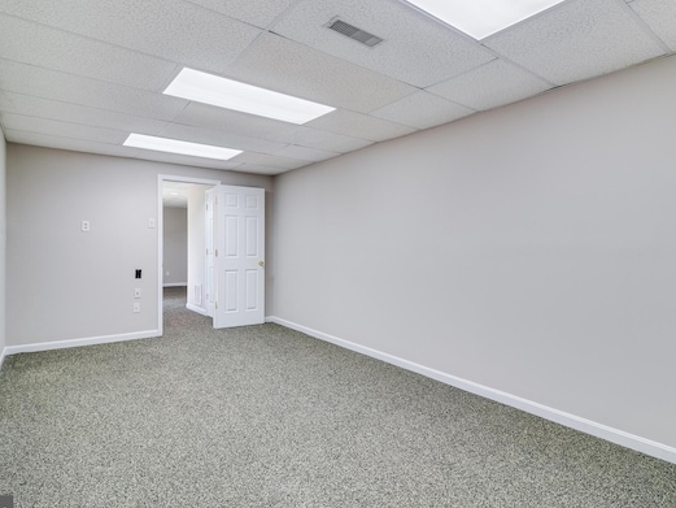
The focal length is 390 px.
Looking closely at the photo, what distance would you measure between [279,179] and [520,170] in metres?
3.92

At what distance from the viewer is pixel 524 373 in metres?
3.04

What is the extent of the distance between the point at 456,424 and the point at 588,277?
1374 millimetres

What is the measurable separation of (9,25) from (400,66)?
2.17 meters

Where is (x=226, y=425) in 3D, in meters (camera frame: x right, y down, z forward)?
(-0.78, 1.19, 2.75)

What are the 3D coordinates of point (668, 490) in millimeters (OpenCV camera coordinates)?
(1736, 1238, 2071)

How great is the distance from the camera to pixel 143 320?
5208mm

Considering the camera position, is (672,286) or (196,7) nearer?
(196,7)

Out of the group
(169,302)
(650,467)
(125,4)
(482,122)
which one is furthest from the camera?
(169,302)

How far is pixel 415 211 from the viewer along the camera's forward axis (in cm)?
393

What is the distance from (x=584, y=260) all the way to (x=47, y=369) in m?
4.83

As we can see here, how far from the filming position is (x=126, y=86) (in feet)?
9.20

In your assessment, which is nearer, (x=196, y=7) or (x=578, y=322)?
(x=196, y=7)

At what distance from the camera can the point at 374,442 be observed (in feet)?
8.30

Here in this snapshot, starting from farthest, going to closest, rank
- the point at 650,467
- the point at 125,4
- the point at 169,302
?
1. the point at 169,302
2. the point at 650,467
3. the point at 125,4

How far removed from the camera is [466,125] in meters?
3.44

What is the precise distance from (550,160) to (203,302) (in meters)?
5.99

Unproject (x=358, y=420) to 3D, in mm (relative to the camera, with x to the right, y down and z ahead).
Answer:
(150, 1196, 2841)

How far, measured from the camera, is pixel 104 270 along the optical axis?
195 inches

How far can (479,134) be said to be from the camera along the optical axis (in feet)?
11.0

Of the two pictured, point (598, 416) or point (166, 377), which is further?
point (166, 377)

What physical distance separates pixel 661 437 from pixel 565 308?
0.90m

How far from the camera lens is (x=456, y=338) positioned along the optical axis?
354 cm
